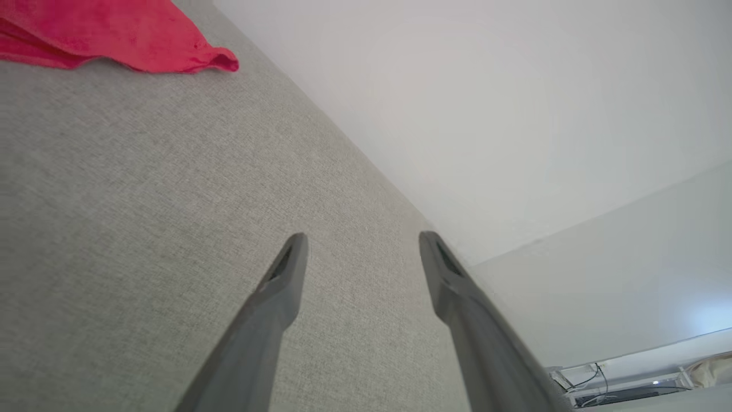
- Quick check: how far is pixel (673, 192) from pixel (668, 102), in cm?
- 26.3 centimeters
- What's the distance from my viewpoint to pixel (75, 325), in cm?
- 12.0 centimeters
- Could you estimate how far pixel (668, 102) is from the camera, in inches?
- 19.6 inches
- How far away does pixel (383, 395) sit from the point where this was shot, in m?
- 0.222 meters
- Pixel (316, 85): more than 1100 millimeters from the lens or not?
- no
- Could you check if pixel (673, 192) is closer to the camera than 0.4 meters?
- no
